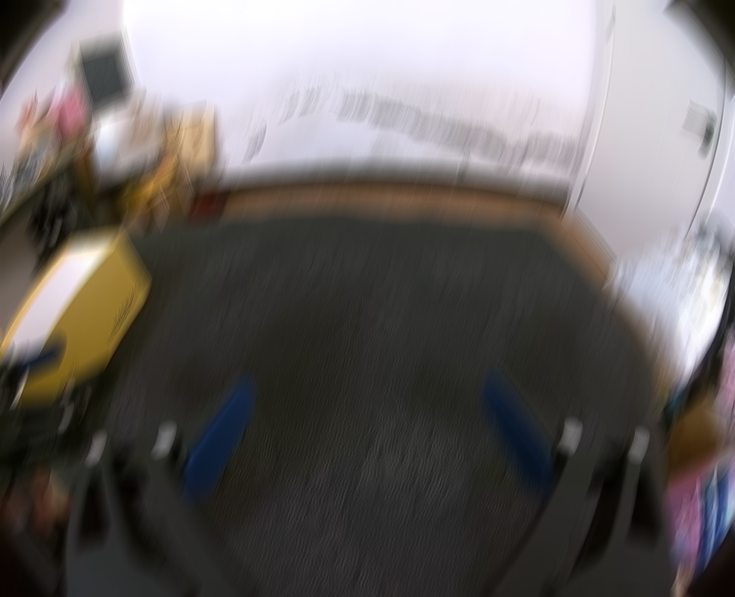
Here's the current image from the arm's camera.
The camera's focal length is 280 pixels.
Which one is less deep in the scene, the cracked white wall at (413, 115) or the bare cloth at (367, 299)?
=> bare cloth
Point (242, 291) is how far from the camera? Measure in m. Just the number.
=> 0.347
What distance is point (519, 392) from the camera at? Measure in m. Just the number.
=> 0.245
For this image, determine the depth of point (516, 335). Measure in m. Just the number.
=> 0.295
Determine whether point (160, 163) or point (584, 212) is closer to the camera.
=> point (160, 163)
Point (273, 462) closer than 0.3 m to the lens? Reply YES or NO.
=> YES
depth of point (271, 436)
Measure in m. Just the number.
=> 0.221
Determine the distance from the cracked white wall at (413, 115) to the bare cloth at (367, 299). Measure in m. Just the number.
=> 1.375
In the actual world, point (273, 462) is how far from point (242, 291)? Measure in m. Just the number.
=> 0.225
